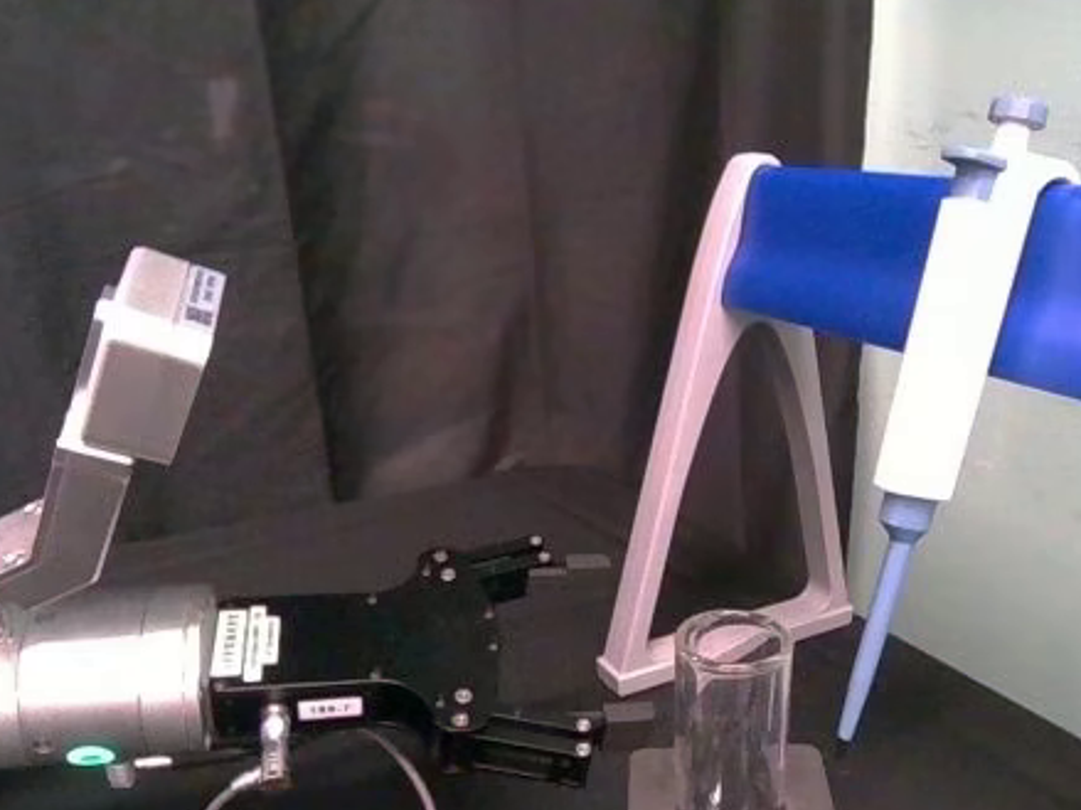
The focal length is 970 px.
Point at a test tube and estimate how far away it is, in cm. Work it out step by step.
Position in the image: (735, 695)
Endpoints: (679, 794), (785, 793)
Span in the image = √((785 - 679)² + (794 - 793)²) = 106 px
Physical span ≈ 1.5 cm
Depth = focal length × physical span / span in the image = 970 × 1.5 / 106 = 13.7 cm
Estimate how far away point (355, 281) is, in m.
0.71
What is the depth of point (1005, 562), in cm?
83.4
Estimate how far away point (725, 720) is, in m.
0.14
